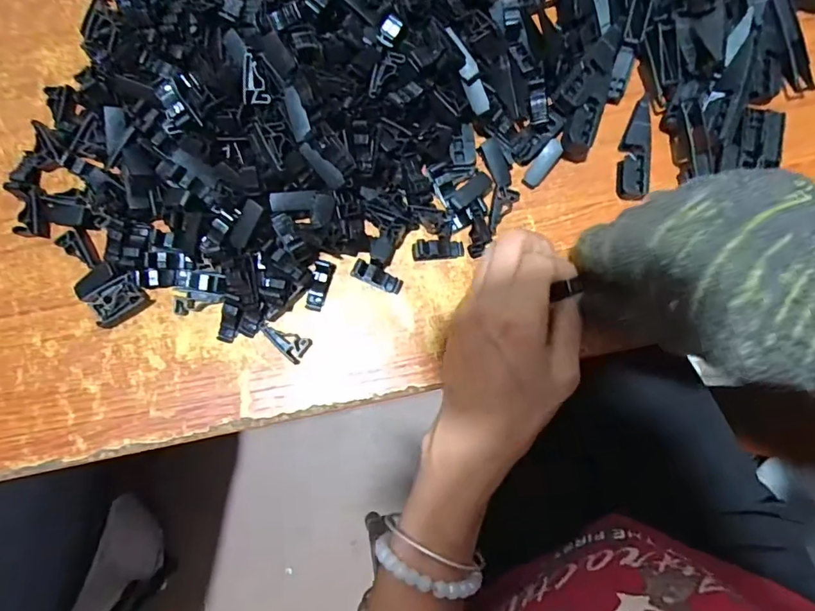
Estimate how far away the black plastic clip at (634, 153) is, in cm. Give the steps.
Edges: (642, 96), (635, 201)
True size ≈ 6.5 cm
Apparent size = √((642 - 635)² + (201 - 96)²) = 105 px
Focal length ≈ 510 px
Depth = focal length × true size / apparent size = 510 × 6.5 / 105 = 31.6 cm
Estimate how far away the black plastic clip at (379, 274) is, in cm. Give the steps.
Edges: (354, 265), (401, 288)
True size ≈ 3.1 cm
Apparent size = √((401 - 354)² + (288 - 265)²) = 52 px
Depth = focal length × true size / apparent size = 510 × 3.1 / 52 = 30.4 cm
